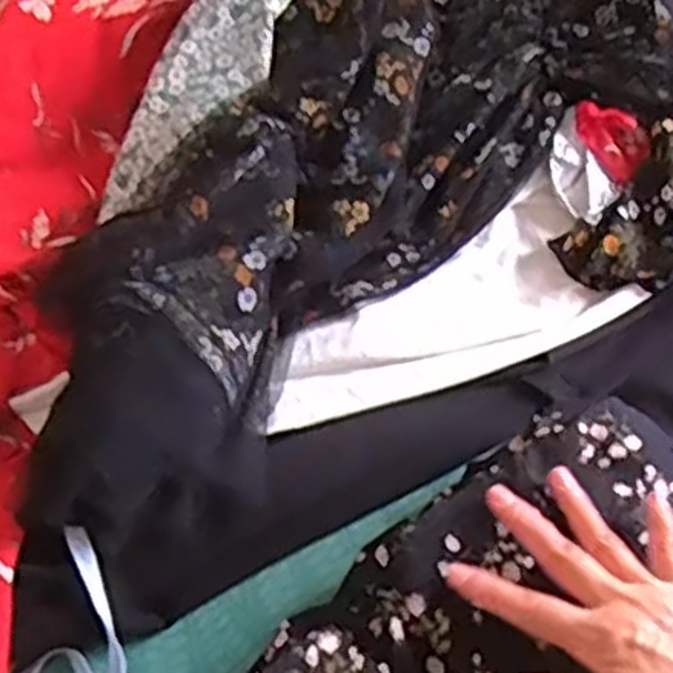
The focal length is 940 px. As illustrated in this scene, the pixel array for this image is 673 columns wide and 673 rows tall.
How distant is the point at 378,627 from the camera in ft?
1.647

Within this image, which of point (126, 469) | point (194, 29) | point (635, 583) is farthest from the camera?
point (194, 29)

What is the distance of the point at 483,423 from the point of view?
0.636 meters

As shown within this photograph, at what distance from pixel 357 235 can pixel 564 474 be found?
0.784ft

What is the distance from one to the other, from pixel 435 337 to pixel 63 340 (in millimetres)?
247

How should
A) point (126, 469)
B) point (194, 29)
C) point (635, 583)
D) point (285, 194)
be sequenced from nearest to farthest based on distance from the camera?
point (635, 583)
point (126, 469)
point (285, 194)
point (194, 29)

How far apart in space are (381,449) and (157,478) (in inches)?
6.01

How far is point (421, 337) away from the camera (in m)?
0.660

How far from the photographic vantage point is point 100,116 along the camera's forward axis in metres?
0.777

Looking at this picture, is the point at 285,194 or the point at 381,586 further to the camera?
the point at 285,194

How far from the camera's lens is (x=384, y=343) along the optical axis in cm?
65.2

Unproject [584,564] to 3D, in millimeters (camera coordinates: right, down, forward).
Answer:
(130, 120, 486)

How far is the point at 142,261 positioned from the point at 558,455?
286 millimetres

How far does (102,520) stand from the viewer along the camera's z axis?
54.2 centimetres

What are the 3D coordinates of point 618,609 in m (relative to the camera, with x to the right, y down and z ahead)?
(0.142, 0.137, 0.466)

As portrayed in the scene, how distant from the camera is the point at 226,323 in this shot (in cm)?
59.8

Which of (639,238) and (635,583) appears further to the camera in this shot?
(639,238)

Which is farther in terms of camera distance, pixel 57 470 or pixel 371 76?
pixel 371 76

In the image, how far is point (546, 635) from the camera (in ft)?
1.544

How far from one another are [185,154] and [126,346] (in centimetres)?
16.5

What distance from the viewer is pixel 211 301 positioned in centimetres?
59.5

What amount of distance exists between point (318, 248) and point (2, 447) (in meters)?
0.240

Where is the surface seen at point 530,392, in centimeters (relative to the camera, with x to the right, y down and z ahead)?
(13.6, 3.9, 64.8)
